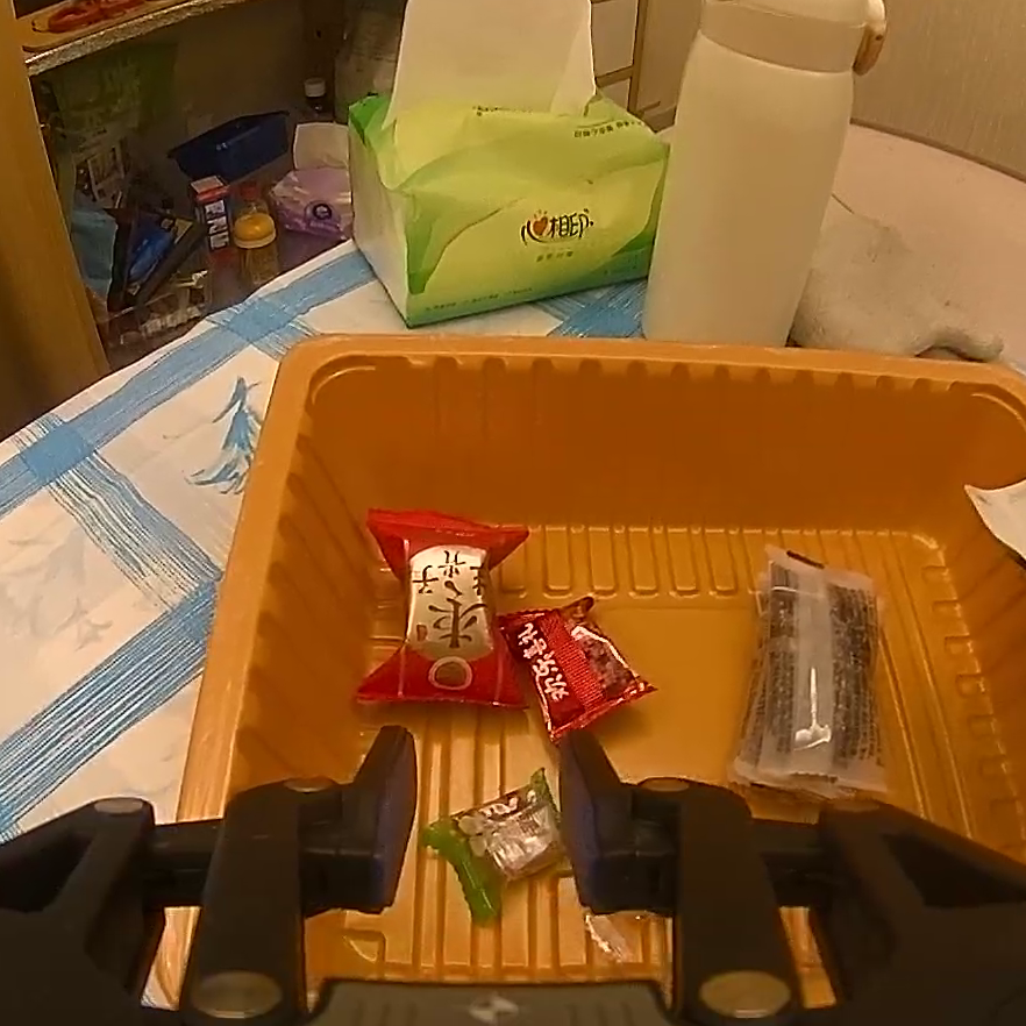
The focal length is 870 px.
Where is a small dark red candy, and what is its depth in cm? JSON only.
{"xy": [582, 678], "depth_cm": 25.4}
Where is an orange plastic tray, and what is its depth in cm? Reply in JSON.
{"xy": [653, 468], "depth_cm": 29.7}
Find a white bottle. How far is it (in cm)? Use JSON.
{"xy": [789, 16], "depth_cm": 24.8}
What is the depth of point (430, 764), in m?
0.251
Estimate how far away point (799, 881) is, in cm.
8.8
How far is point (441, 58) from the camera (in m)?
0.332
